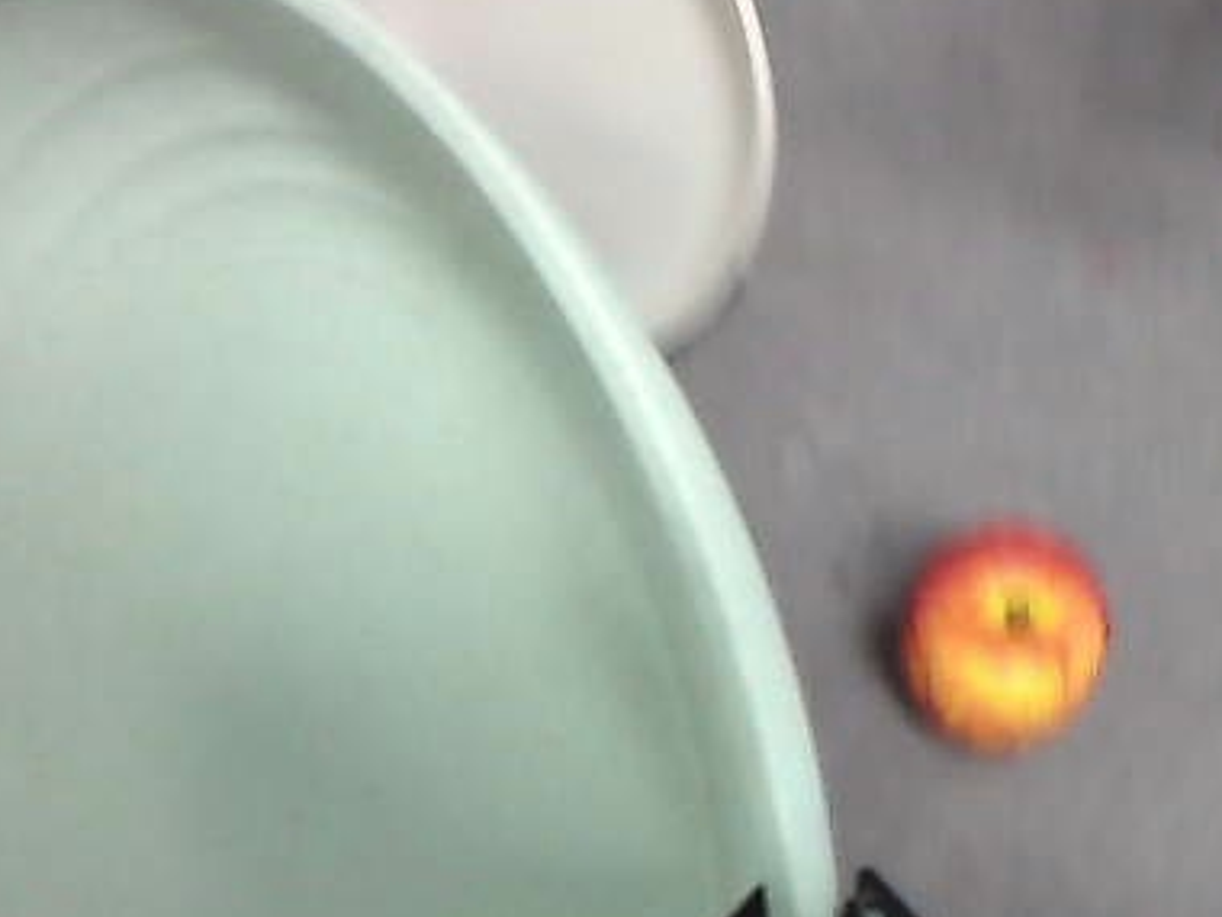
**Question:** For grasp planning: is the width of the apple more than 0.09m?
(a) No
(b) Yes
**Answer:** (a)

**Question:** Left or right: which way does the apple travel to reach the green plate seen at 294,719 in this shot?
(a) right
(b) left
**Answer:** (b)

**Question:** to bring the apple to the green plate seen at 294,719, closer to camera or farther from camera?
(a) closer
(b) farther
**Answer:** (a)

